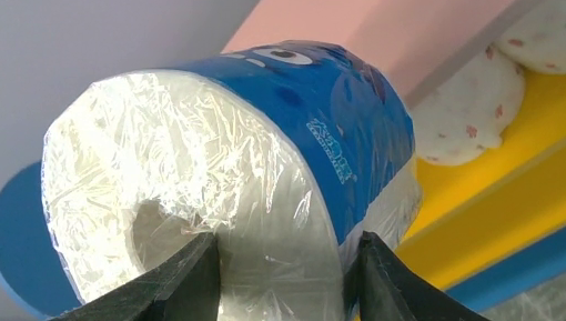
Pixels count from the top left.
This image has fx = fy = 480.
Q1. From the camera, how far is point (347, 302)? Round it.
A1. 0.13 metres

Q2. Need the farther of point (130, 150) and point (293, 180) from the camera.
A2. Point (130, 150)

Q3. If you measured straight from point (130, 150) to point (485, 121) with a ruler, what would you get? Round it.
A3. 0.26 metres

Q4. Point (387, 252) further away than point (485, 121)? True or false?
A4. False

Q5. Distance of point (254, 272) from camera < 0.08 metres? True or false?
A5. False

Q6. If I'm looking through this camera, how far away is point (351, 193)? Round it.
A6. 0.13 metres

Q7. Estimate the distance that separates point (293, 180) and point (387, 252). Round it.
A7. 0.03 metres

